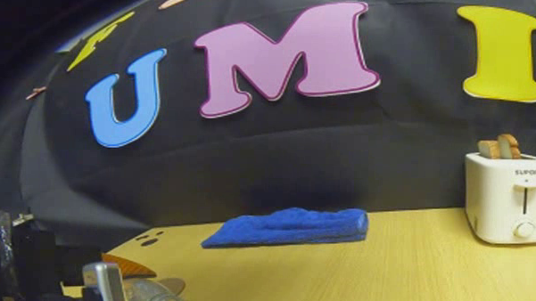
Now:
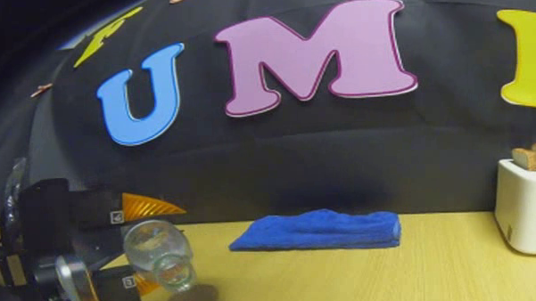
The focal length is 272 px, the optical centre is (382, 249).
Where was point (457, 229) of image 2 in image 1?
[424, 221]
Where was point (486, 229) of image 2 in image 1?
[454, 221]
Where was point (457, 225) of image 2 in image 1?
[423, 218]
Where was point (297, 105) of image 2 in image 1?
[266, 105]
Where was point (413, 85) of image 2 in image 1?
[375, 83]
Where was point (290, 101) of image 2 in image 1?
[259, 102]
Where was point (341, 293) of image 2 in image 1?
[302, 283]
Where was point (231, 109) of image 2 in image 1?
[205, 110]
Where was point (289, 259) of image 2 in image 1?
[256, 255]
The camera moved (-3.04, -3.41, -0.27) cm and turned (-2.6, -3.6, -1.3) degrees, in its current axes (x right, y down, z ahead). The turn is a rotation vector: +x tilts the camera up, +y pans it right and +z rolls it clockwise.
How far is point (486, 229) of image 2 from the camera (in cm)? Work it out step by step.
Same point in image 1: (454, 221)
Lens distortion: too large to triangulate
Depth by eye ≈ 49.5 cm
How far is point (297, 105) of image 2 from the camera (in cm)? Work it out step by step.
Same point in image 1: (266, 105)
Lens distortion: too large to triangulate
Depth by eye ≈ 40.2 cm
